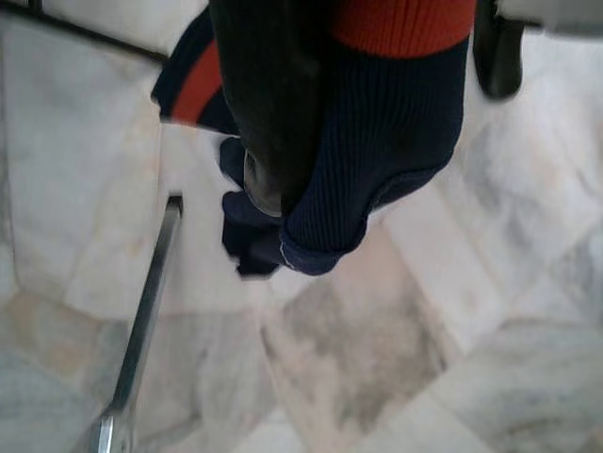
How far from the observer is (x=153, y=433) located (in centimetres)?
68.3

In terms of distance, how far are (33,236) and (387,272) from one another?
59.0 cm

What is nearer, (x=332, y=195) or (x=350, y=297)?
(x=332, y=195)

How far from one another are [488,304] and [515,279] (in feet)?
0.207

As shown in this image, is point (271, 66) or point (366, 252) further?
point (366, 252)

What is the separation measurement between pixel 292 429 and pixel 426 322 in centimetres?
31.5

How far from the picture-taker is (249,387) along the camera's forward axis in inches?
26.51

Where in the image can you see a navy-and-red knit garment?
[376, 124]

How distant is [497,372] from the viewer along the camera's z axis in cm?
68.6

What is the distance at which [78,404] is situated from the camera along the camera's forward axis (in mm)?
664

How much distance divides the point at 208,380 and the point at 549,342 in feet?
2.031

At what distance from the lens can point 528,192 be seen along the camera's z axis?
631mm

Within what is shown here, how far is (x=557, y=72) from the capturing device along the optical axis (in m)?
0.597

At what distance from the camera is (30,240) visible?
614mm

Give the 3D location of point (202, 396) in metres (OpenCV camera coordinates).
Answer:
(-0.178, 0.301, 0.672)

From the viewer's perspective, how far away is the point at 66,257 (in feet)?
2.036

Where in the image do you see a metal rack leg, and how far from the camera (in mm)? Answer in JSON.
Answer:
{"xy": [141, 311], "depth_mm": 448}

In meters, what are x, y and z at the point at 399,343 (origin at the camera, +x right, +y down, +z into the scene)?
(0.175, 0.203, 0.669)

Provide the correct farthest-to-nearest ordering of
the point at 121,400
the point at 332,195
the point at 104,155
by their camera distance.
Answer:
the point at 104,155, the point at 121,400, the point at 332,195
